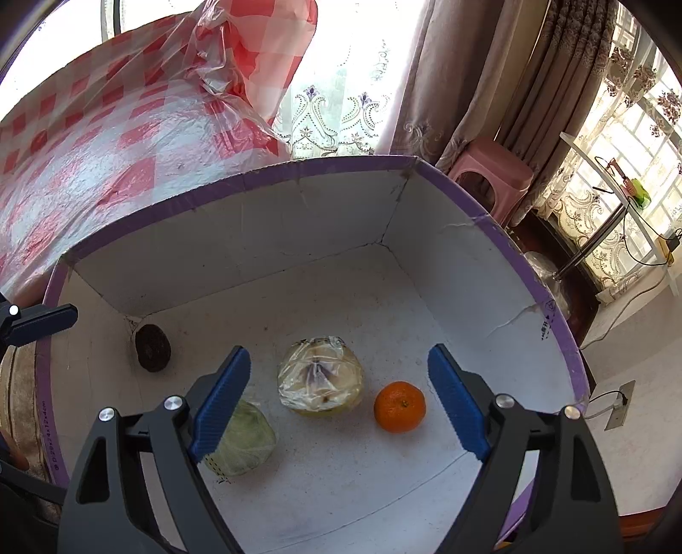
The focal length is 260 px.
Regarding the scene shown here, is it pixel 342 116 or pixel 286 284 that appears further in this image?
pixel 342 116

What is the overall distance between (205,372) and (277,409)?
68mm

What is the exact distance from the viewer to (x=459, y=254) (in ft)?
0.668

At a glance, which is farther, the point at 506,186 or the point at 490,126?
the point at 490,126

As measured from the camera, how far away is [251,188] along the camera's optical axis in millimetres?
166

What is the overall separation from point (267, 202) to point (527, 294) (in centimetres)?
20.3

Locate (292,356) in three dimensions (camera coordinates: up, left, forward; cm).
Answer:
(-5.6, 3.5, 18.7)

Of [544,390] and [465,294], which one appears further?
[465,294]

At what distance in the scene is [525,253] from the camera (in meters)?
1.159

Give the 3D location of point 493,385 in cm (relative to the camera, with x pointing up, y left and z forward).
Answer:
(-9.4, -13.8, 19.3)

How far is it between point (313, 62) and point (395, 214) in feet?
2.666

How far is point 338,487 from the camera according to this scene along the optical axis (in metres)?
0.157

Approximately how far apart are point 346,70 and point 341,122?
0.232 metres

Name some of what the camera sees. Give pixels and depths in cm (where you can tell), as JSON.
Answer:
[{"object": "shallow cardboard box", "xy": [264, 222], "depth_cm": 19.6}, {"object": "pink plastic stool", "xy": [490, 179], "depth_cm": 77.9}, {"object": "glass-topped side table", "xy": [601, 233]}, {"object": "smooth glossy orange", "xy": [400, 406], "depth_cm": 17.1}]

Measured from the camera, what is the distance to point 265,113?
310 mm

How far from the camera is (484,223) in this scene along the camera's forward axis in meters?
0.174

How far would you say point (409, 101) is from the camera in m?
0.764

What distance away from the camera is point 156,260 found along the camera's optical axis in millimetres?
164
